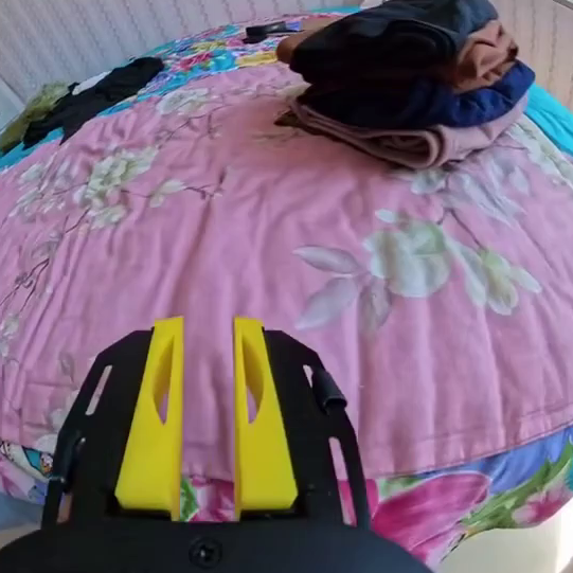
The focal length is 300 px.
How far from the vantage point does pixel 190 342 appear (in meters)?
0.24

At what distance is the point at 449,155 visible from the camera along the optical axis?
30.5cm

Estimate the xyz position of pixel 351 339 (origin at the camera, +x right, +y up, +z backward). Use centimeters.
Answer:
(5.3, -4.1, -23.8)

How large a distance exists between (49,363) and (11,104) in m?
2.35

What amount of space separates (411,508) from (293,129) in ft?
1.65

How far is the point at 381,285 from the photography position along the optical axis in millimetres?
263

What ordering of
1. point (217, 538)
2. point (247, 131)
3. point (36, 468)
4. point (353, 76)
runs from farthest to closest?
point (247, 131) > point (353, 76) > point (36, 468) > point (217, 538)

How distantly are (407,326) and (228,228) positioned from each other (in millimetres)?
203

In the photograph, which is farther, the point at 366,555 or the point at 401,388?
the point at 401,388

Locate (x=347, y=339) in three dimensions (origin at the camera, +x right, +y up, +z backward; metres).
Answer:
(0.050, -0.041, -0.238)

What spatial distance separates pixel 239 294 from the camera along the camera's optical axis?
10.27 inches

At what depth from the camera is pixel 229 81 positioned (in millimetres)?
649

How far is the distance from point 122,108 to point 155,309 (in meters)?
0.81

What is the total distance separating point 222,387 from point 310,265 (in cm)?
13.5

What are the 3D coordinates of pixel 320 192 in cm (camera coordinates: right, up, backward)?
(4.2, 10.9, -34.3)

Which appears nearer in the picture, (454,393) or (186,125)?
(454,393)

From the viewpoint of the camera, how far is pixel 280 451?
2.60 inches

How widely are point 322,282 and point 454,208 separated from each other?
18.3cm

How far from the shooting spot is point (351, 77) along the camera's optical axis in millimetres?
346

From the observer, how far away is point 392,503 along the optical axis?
0.19 m

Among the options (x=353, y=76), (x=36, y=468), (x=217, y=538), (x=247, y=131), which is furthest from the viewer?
(x=247, y=131)

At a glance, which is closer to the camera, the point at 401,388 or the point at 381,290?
the point at 401,388

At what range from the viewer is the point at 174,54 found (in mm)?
1090
